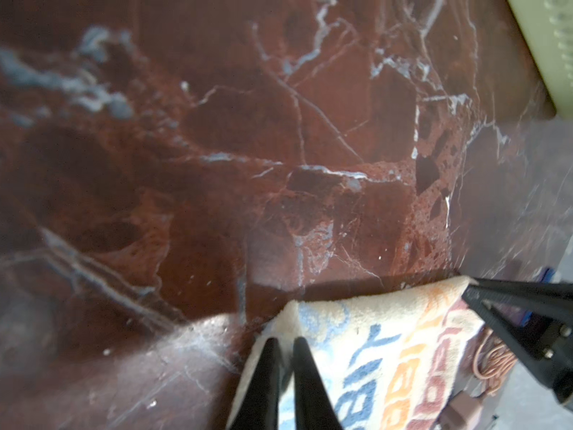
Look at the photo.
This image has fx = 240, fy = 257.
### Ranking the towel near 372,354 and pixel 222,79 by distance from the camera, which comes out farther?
Given the towel near 372,354 and pixel 222,79, the farther one from the lens is the towel near 372,354.

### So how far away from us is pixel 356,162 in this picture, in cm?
In camera coordinates, pixel 356,162 has a depth of 12.0 centimeters.

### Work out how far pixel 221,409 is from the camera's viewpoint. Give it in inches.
The estimated depth of pixel 221,409 from the camera is 4.5 inches.

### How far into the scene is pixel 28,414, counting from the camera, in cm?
Measured from the camera, pixel 28,414 is 7.4 centimeters away.

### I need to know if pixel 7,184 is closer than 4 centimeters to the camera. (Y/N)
N.

